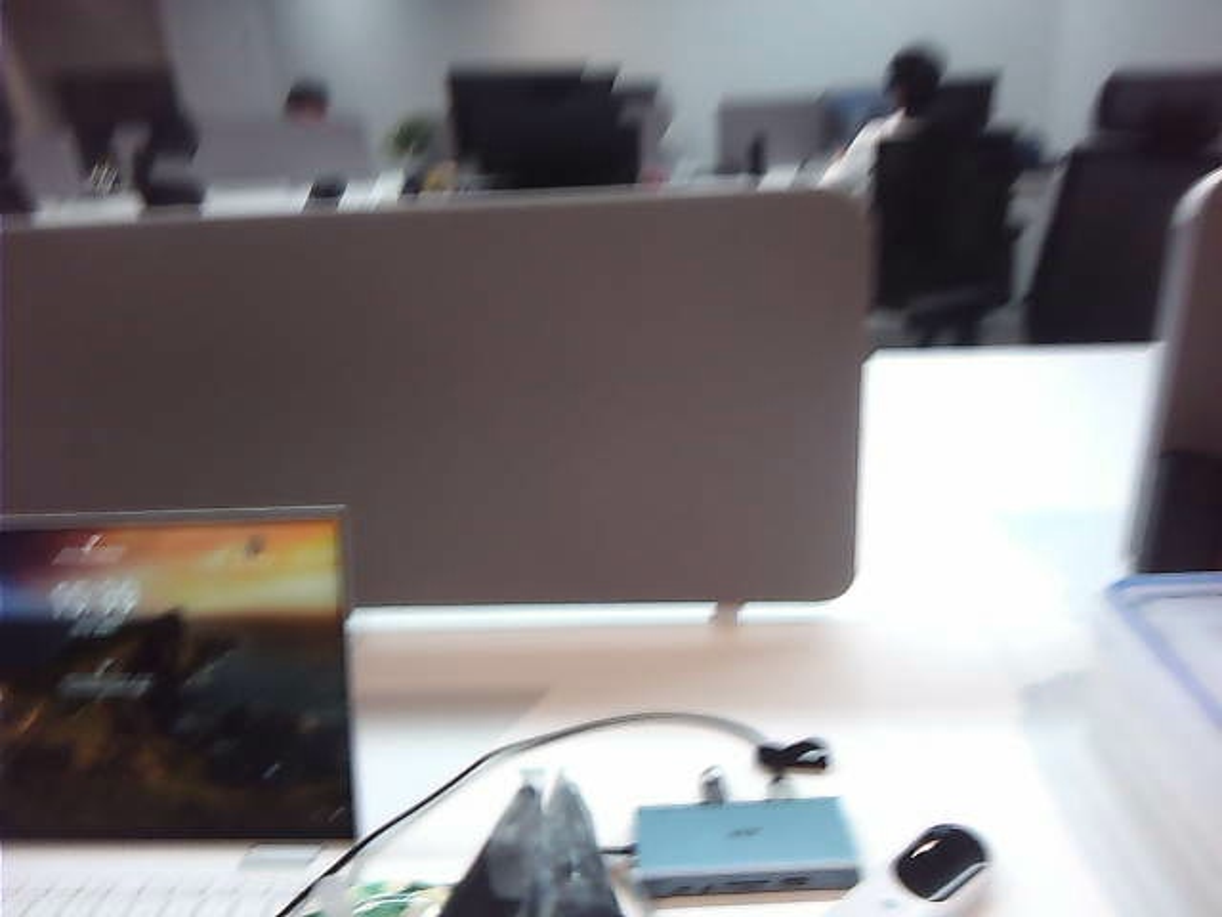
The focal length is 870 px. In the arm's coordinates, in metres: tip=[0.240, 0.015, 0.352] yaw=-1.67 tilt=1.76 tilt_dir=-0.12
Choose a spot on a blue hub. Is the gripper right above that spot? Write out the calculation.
Blue hub: at (747, 845)
Where the gripper would land: below the picture
Error right in the picture ≈ 0.041 m
Error up in the picture ≈ 0.297 m
Picture right, in the arm's axes = (cos(yaw), sin(yaw)) = (cos(-1.67), sin(-1.67)) = (-0.099, -0.995)
Picture up, in the arm's axes = (-sin(yaw), cos(yaw)) = (0.995, -0.099)
Move = error right * picture right + error up * picture up = 0.041 * (-0.099, -0.995) + 0.297 * (0.995, -0.099) = (0.291, -0.070) m
New position = tip + move = (0.240, 0.015) + (0.291, -0.070) = (0.531, -0.055) m
Length of the move = sqrt(0.291^2 + (-0.070)^2) = 0.299 m
Lined up (within 0.02 m)? 0.299 >= 0.02, so no
